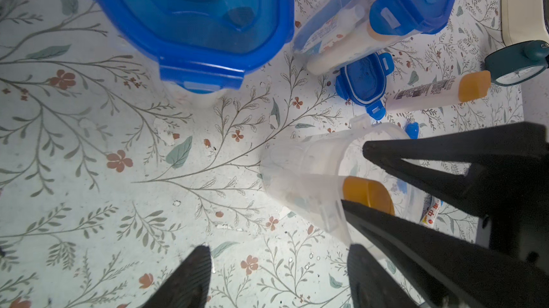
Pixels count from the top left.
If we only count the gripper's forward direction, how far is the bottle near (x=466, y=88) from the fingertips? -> 0.178m.
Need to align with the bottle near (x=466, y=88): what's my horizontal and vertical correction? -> 0.209m to the right / 0.022m up.
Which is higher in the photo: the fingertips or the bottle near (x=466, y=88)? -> The bottle near (x=466, y=88).
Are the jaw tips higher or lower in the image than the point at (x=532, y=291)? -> Higher.
